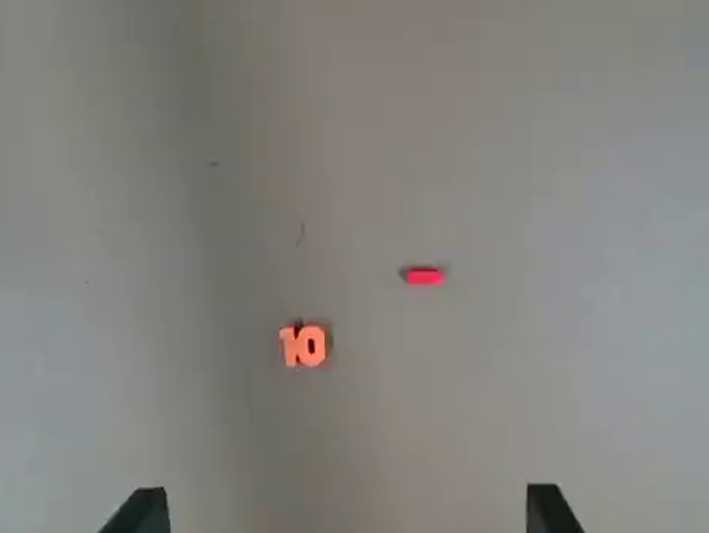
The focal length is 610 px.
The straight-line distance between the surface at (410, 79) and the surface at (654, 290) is 30.3 cm.
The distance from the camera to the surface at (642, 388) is 57.8 cm.
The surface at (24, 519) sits 59.8 cm from the camera.
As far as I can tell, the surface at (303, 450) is 58.9 cm from the camera.
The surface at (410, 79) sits 54.2 cm from the camera.
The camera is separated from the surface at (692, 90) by 54.1 cm.
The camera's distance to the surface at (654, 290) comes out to 56.5 cm.
